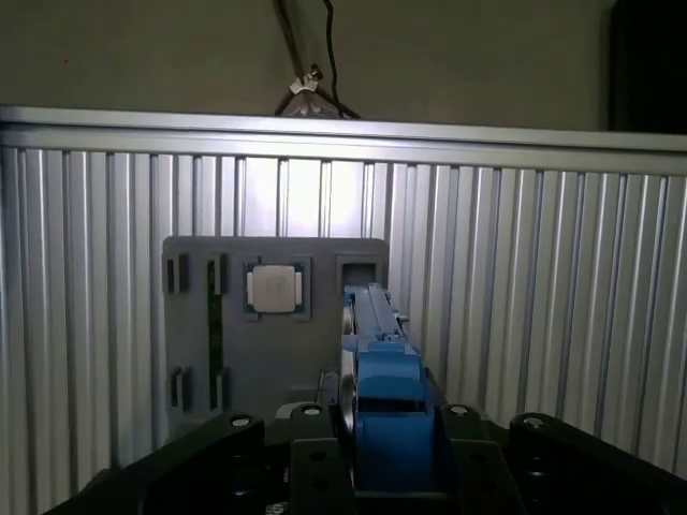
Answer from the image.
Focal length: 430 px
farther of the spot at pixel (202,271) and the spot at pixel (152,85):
the spot at pixel (152,85)
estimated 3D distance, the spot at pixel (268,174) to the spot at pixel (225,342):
16.1 cm
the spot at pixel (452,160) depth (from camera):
39.0 cm
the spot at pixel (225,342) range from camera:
39.6 cm
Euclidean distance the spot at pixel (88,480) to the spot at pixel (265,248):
29.2 cm
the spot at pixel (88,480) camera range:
41.4 cm
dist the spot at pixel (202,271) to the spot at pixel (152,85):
102.6 cm
